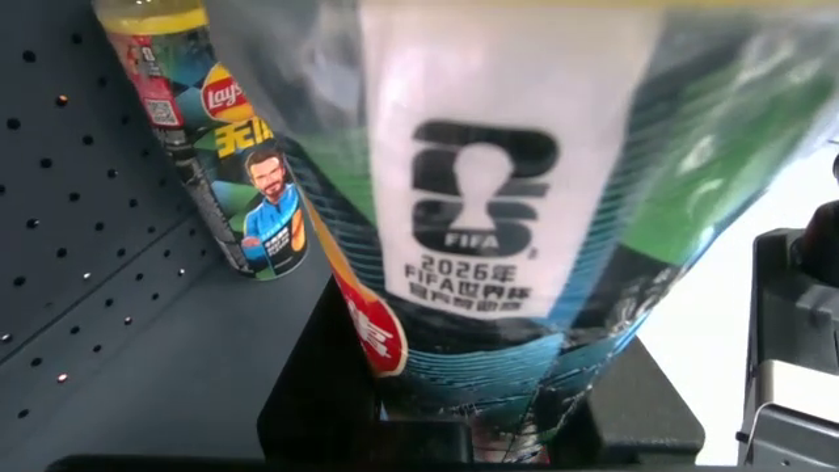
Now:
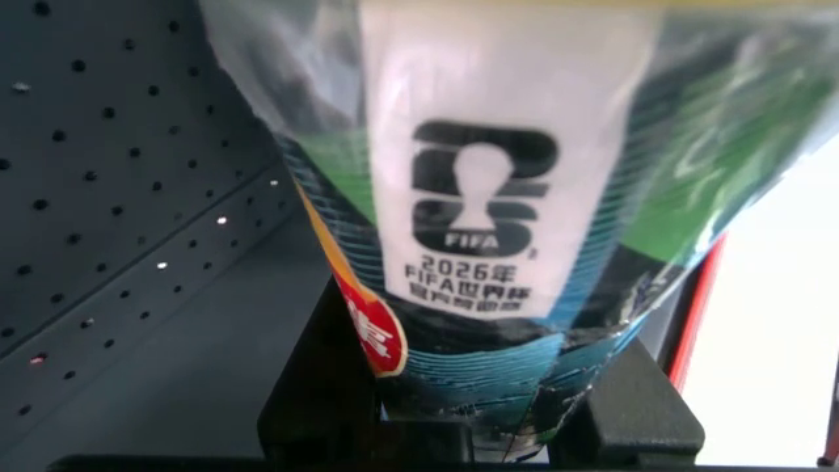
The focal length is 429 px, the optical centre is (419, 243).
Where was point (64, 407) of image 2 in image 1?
out of view
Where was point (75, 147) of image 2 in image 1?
out of view
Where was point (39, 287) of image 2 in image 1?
out of view
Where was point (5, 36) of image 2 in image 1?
out of view
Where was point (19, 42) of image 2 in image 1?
out of view
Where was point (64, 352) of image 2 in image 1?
out of view
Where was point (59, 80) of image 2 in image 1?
out of view
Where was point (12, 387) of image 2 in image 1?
out of view
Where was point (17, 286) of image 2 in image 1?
out of view
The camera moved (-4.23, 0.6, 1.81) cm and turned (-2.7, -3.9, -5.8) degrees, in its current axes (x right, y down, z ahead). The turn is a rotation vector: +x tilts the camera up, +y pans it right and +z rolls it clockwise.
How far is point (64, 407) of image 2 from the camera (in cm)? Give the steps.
Same point in image 1: out of view, so can't triangulate
Depth by eye ≈ 25.3 cm
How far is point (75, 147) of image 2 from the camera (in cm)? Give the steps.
Same point in image 1: out of view, so can't triangulate
Depth by eye ≈ 20.5 cm
